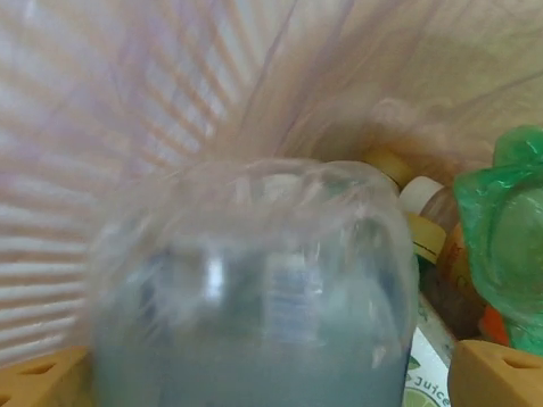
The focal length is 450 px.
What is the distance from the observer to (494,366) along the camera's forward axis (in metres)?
0.078

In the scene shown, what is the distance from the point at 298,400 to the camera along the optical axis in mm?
75

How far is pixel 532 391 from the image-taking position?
0.069 m

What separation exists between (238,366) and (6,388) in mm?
38

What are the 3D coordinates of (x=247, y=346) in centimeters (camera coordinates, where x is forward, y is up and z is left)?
(7.5, -2.4, 0.4)

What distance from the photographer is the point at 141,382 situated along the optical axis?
79 millimetres

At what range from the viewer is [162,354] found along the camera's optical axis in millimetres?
78

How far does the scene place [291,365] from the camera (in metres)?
0.075

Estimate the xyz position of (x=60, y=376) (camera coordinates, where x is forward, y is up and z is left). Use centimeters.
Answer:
(7.7, -3.0, 3.7)

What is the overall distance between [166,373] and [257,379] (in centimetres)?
1.6

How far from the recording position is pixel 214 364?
2.97 inches

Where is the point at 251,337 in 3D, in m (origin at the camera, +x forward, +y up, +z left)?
(0.076, -0.023, 0.003)

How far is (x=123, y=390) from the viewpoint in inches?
3.19

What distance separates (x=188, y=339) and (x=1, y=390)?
31 mm

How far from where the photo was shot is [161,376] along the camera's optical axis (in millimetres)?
78
